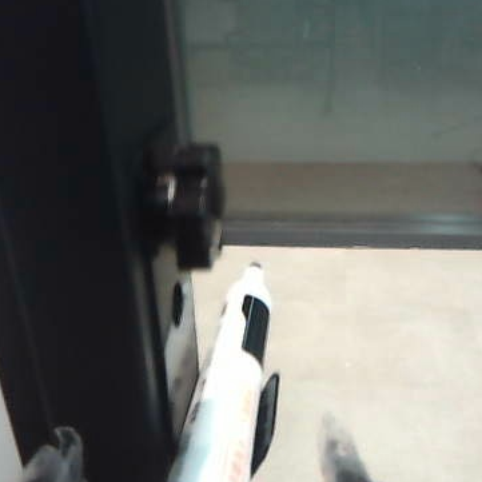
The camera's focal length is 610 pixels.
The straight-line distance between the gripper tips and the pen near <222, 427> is one inch.
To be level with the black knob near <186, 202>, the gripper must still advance one inch.
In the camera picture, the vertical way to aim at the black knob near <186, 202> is up.
